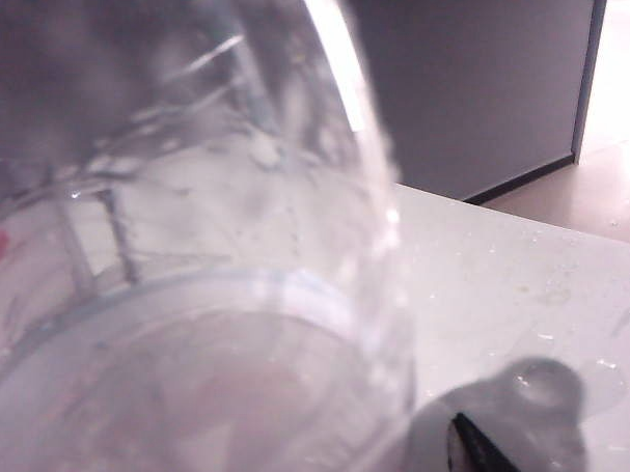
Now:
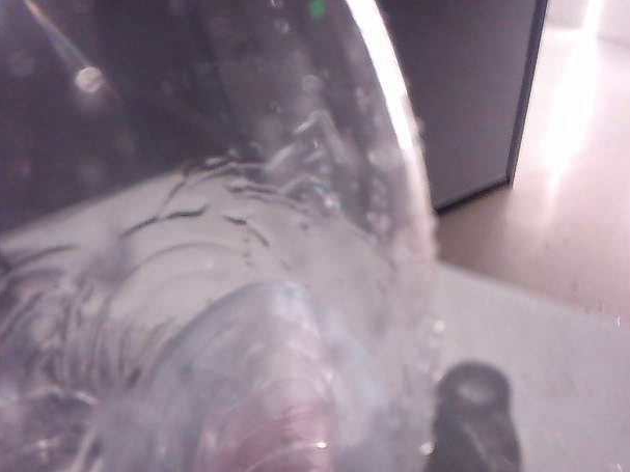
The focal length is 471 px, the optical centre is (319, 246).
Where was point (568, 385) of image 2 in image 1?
[568, 293]
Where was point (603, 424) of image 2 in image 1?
[597, 324]
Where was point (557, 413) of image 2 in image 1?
[552, 315]
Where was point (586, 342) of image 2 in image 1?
[595, 260]
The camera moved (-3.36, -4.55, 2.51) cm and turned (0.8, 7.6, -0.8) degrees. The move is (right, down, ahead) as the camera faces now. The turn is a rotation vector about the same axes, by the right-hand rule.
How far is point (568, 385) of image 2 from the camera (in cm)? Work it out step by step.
Match in image 1: (568, 293)
Lens distortion: small
Corrected for the turn = (568, 293) rotated by (-0.8, -7.6, 0.8) degrees = (493, 300)
Disparity in y = 300 - 385 = -85 px
Pixels from centre = 300 - 246 = 54 px
Depth = (focal length * move down - pixels from centre * move ahead) / disparity = (471 * (-4.55) - 54 * 2.51) / (-85) = (-2143.05 - 135.54) / (-85) = -2278.59 / (-85) = 26.8 cm
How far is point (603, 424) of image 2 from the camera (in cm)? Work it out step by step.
Match in image 1: (597, 324)
Lens distortion: small
Corrected for the turn = (597, 324) rotated by (-0.8, -7.6, 0.8) degrees = (518, 329)
Disparity in y = 329 - 424 = -95 px
Pixels from centre = 329 - 246 = 83 px
Depth = (focal length * move down - pixels from centre * move ahead) / disparity = (471 * (-4.55) - 83 * 2.51) / (-95) = (-2143.05 - 208.33) / (-95) = -2351.38 / (-95) = 24.8 cm
